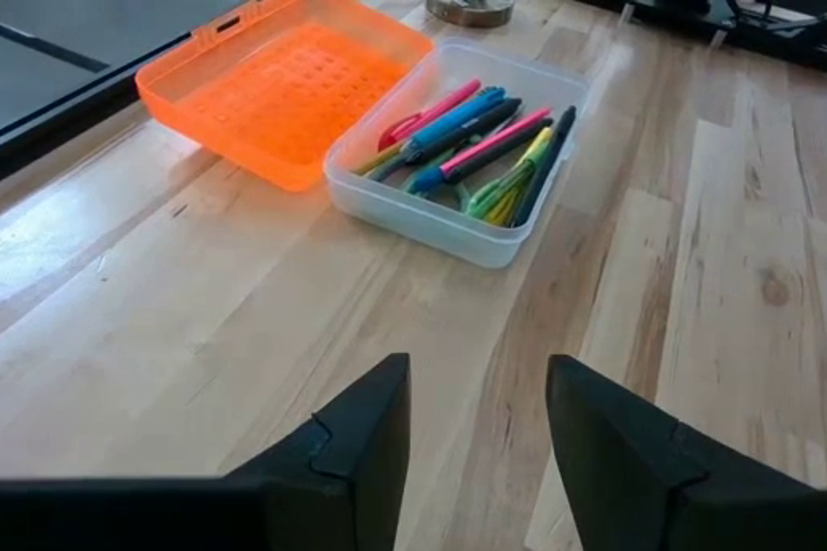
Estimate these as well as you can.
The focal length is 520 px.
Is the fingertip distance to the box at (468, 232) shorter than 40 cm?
Yes
